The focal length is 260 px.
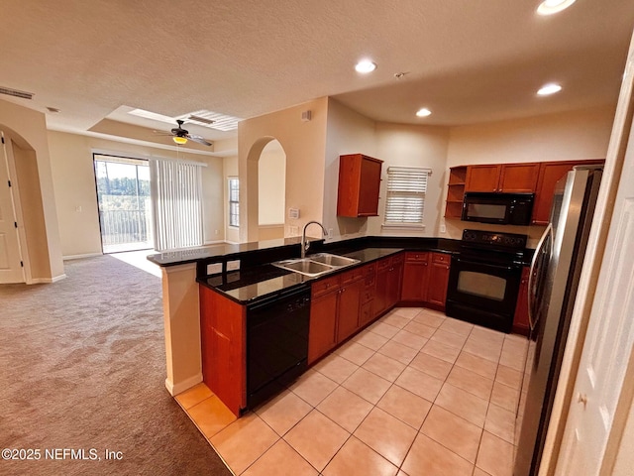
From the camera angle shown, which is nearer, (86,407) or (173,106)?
(86,407)

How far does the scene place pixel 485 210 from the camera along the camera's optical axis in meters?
3.57

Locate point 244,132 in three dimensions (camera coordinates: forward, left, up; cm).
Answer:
(417, 118, 171)

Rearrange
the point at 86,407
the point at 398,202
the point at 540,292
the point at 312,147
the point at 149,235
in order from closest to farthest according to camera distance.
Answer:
the point at 540,292 < the point at 86,407 < the point at 312,147 < the point at 398,202 < the point at 149,235

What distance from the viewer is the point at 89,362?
7.91 feet

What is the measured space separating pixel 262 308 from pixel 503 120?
410 cm

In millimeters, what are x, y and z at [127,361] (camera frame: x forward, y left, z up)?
(2453, 1814, -1179)

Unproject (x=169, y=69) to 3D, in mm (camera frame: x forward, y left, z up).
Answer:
(2555, 1465, 1672)

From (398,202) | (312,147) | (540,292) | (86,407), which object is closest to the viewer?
(540,292)

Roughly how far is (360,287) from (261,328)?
143 centimetres

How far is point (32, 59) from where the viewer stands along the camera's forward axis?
242 cm

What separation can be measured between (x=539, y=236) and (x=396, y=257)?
190 centimetres

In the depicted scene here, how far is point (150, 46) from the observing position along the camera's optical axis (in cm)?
215

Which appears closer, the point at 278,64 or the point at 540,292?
the point at 540,292

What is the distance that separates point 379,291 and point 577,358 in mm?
2392

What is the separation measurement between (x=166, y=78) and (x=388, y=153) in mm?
3068

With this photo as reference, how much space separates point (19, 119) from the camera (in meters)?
3.79

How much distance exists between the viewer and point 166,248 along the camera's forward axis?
705cm

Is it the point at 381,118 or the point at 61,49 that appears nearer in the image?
the point at 61,49

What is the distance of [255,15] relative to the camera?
5.68 ft

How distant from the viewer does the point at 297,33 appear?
6.23ft

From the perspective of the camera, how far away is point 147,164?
269 inches

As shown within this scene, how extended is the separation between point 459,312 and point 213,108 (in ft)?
14.7
